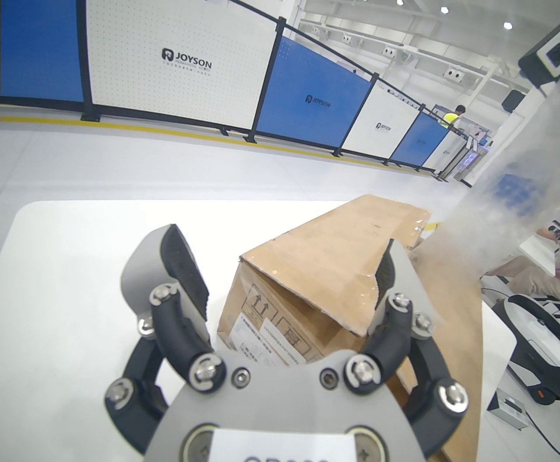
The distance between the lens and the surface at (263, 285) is 184 millimetres.
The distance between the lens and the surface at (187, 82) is 1849 millimetres.
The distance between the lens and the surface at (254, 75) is 2060 millimetres.
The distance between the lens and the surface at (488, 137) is 4902 millimetres.
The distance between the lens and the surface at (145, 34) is 1480 millimetres.
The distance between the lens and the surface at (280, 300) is 177 millimetres.
